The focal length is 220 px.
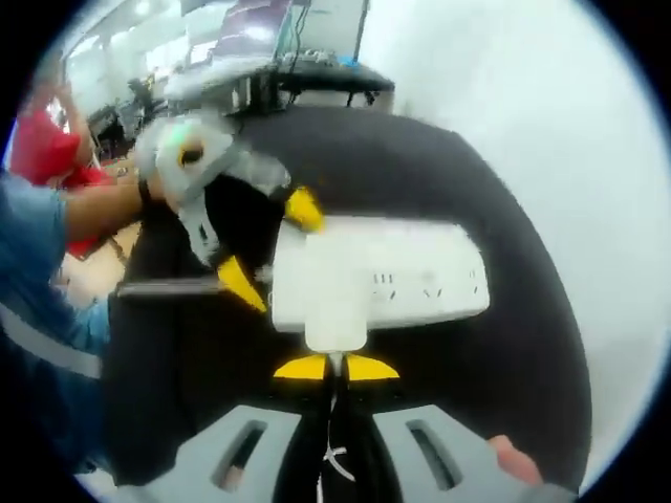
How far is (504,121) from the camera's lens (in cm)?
35.6

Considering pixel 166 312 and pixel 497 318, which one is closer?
pixel 166 312

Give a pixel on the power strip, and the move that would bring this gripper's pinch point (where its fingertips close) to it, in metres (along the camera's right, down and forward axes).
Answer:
(419, 278), offset (0.059, -0.034, 0.050)

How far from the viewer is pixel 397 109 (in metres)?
0.960

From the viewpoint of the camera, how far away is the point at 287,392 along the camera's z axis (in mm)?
69

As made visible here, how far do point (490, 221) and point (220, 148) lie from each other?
0.375 m

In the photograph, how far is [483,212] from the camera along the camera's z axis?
1.012 feet

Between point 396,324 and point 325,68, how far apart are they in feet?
4.575

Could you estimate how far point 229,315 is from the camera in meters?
0.173

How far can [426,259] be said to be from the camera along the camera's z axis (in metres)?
0.186

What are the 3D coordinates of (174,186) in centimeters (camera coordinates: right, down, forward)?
(-12.3, -5.1, 13.0)

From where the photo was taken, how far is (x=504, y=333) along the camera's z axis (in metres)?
0.186

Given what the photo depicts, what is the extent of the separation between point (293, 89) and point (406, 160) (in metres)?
0.993

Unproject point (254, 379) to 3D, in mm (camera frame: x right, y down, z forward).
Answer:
(-66, 101, 147)

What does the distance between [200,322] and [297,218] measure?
128 millimetres

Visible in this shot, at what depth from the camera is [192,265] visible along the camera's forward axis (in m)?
0.192

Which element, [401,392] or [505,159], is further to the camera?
[505,159]

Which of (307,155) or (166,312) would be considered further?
(307,155)
